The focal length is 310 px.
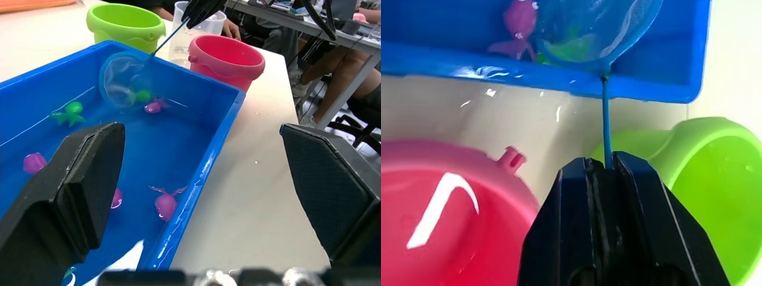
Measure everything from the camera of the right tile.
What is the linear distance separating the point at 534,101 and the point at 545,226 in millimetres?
146

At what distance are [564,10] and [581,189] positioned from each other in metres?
0.129

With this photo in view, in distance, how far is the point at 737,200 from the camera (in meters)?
0.203

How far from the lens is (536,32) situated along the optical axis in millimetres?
178

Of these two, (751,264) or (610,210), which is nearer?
(610,210)

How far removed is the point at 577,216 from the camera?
63 mm

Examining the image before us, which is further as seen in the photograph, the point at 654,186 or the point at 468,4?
the point at 468,4

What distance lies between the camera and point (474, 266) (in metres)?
0.176

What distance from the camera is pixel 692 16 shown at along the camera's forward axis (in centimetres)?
16.7

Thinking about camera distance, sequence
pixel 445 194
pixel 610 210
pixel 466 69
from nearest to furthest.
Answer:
pixel 610 210 < pixel 466 69 < pixel 445 194

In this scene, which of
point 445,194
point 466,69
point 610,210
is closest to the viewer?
point 610,210

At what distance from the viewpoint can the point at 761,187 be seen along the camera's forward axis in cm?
19.7

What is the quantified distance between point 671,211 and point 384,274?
0.165 metres

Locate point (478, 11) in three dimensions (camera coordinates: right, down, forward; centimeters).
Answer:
(-5.0, -7.1, 17.0)

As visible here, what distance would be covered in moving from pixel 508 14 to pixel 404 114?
77 millimetres

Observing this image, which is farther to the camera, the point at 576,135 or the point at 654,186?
the point at 576,135

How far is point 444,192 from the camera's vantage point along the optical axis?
0.564ft

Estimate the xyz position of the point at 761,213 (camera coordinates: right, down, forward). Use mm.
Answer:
(122, 45, 196)

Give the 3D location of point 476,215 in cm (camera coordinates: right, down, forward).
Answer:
(-5.4, 4.1, 17.9)

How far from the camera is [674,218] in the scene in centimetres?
6.2

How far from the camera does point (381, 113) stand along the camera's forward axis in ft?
0.525

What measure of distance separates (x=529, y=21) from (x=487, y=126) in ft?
0.215

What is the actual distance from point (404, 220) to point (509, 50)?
0.108 metres
